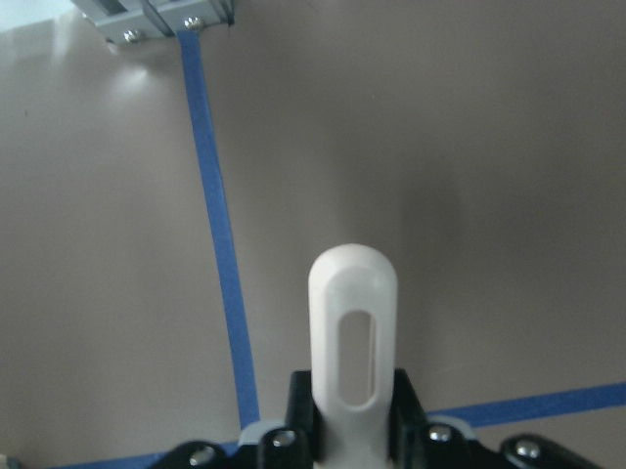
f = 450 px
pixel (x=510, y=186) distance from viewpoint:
8 in
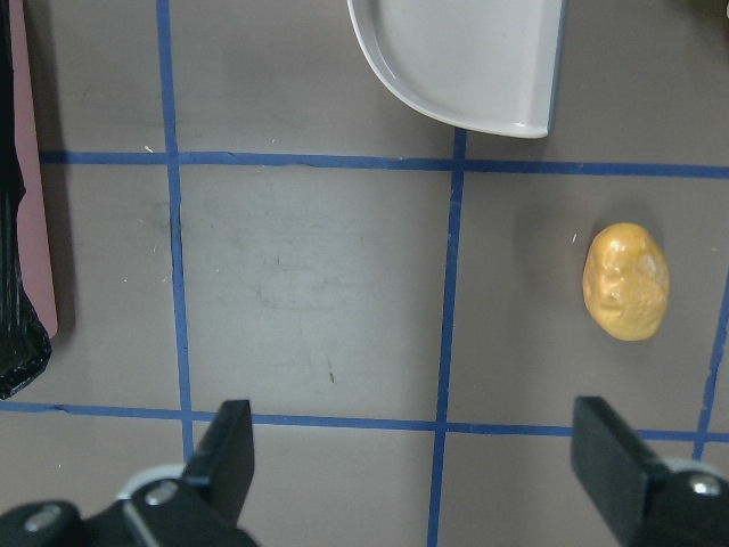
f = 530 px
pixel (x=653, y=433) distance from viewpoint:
19 in
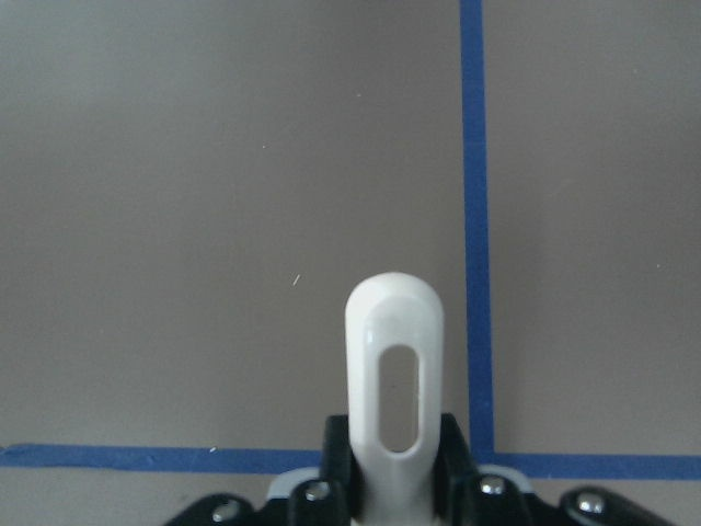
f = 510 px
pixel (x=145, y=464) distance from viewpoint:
8 in
